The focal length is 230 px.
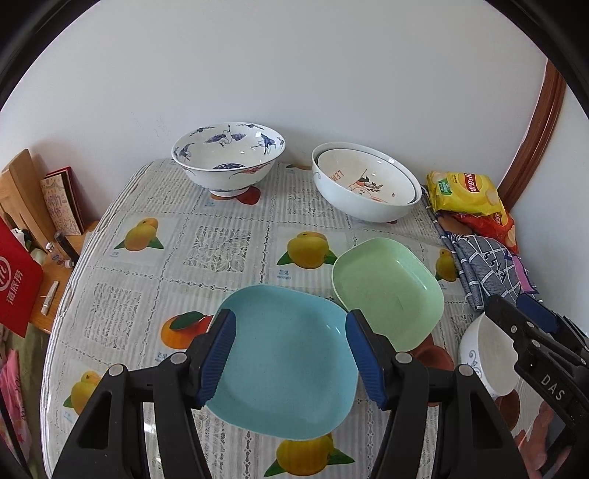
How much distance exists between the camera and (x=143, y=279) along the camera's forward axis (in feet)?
0.798

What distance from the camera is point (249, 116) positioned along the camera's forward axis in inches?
14.70

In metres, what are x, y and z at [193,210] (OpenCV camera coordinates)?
(-0.152, -0.071, 0.325)

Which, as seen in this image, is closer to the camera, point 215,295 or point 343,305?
point 343,305

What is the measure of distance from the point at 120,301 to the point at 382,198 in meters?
0.446

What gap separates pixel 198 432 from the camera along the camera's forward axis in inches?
6.12

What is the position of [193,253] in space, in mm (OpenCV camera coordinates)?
(-126, -4, 277)

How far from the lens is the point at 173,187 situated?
1.169 ft

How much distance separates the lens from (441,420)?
0.168ft

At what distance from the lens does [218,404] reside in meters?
0.159

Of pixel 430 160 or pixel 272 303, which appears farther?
pixel 430 160

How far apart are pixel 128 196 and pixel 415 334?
1.645 ft

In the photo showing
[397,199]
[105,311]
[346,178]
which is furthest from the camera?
[346,178]

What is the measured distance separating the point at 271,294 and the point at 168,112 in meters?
0.419

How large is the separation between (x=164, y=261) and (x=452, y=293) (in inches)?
16.81

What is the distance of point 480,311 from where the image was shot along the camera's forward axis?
0.272 meters

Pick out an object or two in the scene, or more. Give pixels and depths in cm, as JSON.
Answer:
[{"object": "lemon bowl", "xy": [366, 186], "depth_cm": 40.2}, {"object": "blue plate", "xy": [285, 359], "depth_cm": 20.9}, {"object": "crane bowl", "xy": [227, 159], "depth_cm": 38.4}]

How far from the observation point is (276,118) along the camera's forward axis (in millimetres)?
380
